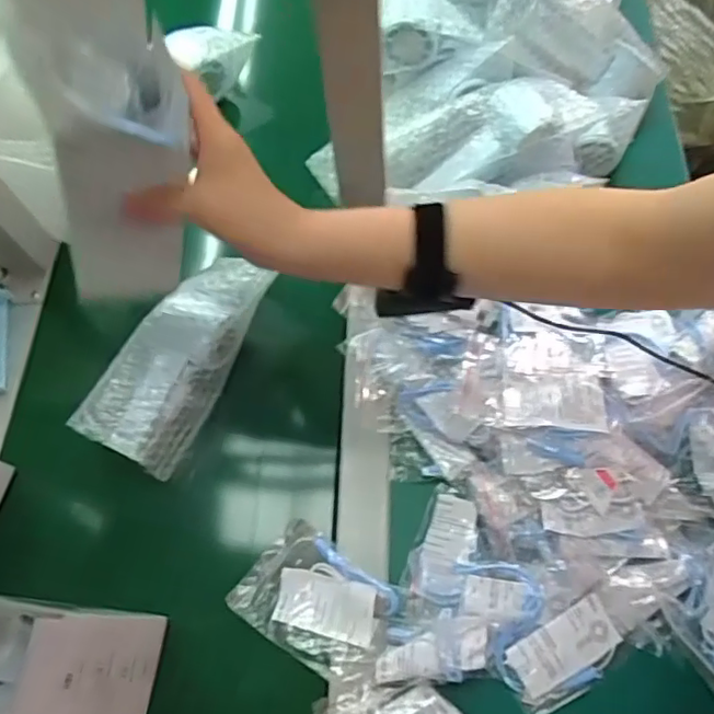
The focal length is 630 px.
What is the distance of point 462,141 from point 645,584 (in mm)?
400

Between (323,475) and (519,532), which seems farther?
(323,475)

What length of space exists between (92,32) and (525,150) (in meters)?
0.37

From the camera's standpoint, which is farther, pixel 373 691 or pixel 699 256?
pixel 373 691

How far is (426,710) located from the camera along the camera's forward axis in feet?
1.50

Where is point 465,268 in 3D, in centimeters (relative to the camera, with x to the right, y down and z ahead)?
(6.7, -5.4, 39.0)

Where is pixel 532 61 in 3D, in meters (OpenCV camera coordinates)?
(0.165, -0.278, 0.594)

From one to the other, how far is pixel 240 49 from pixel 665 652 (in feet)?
2.26

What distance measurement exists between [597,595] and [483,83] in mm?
447

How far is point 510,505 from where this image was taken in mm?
496

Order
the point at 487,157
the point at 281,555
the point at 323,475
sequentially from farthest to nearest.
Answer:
1. the point at 323,475
2. the point at 487,157
3. the point at 281,555

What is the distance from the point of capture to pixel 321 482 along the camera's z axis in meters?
1.12

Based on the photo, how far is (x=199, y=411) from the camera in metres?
0.54

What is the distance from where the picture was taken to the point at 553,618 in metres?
0.47

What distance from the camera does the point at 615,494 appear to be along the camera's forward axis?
48.3 centimetres

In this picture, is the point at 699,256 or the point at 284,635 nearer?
the point at 699,256

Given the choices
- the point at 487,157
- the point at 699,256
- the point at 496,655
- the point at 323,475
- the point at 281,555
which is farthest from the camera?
the point at 323,475

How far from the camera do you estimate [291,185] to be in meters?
0.84

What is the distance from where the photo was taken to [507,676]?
46.0cm

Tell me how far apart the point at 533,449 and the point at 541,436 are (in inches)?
0.47

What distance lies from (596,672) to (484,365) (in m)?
0.24

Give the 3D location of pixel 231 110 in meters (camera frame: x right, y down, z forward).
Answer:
(-0.151, -0.298, 0.762)

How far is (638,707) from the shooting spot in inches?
17.82
